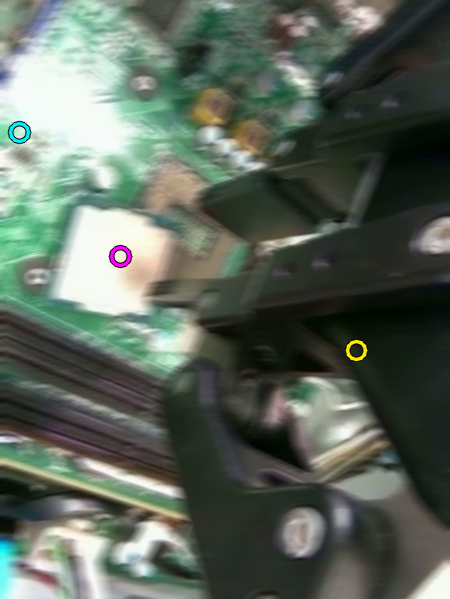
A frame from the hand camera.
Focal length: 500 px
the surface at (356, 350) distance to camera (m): 0.074
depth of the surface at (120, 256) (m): 0.160
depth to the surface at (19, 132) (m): 0.149
